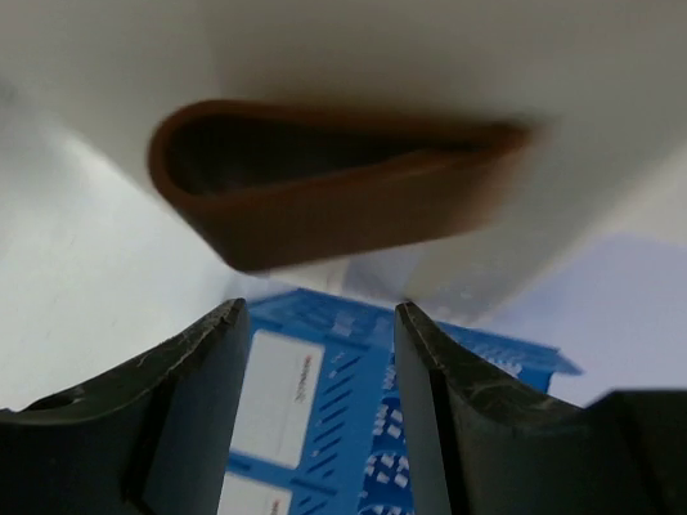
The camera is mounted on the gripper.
Estimate how far from the lens the spot at pixel (x=643, y=258) is. (in m) Roughly is fine. 0.45
Estimate how far from the lens the spot at pixel (x=84, y=513) is. (in m) Roughly is fine. 0.06
Estimate how far from the lens the spot at pixel (x=683, y=280) is. (in m) Roughly is fine. 0.46
Estimate how far from the lens the spot at pixel (x=676, y=271) is. (in m) Roughly is fine. 0.46
Estimate how far from the lens the spot at pixel (x=387, y=345) is. (in m) Roughly is fine. 0.35
Estimate how far from the lens the spot at pixel (x=279, y=325) is. (in m) Roughly is fine. 0.36
How far does the camera sit from the spot at pixel (x=620, y=492), in m? Roughly is fine. 0.04
